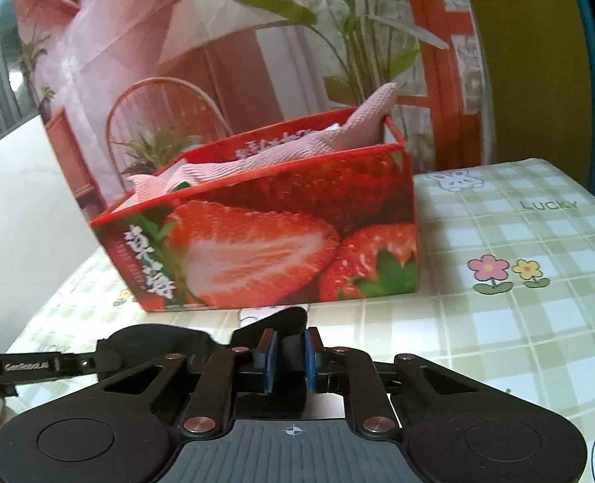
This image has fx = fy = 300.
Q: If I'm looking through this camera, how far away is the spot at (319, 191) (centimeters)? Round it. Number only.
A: 21
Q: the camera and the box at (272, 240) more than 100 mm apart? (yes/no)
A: Yes
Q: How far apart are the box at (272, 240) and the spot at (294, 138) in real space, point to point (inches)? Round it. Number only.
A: 9
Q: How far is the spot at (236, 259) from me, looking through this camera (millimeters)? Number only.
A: 259
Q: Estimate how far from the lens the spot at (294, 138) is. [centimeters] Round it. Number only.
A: 42
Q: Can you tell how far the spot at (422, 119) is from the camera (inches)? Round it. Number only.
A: 20
